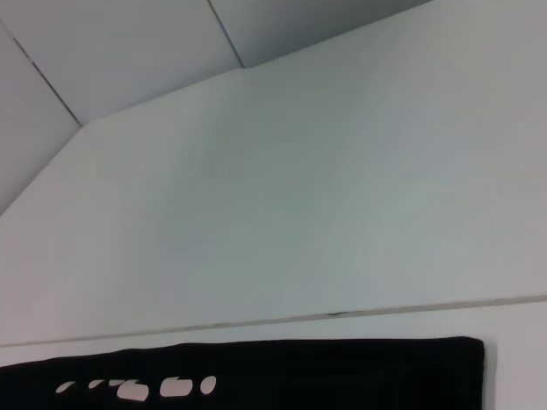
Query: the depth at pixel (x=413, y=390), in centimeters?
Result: 32.0 centimeters or so.
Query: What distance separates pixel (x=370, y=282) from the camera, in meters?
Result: About 0.417 meters from the camera.
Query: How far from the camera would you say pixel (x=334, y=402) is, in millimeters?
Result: That's 336 millimeters.
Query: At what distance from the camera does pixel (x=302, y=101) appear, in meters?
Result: Estimated at 0.741 meters.
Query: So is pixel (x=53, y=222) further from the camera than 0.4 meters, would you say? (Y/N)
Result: Y
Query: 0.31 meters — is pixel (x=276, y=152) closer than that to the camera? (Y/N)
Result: N
